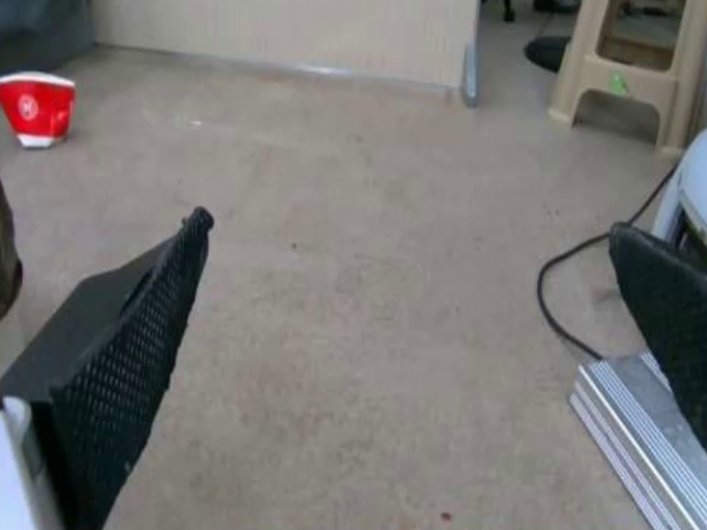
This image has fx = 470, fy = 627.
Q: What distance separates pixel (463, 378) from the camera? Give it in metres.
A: It's roughly 0.591 m from the lens.
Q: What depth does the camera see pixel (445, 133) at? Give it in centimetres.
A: Roughly 118.8 cm from the viewpoint.
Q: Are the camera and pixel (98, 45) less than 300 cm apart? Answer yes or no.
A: yes
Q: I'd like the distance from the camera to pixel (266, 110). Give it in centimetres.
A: Pixel (266, 110) sits about 121.9 cm away.
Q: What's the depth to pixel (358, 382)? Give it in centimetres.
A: 57.9 cm.
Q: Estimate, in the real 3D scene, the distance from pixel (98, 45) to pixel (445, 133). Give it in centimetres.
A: ~114.0 cm
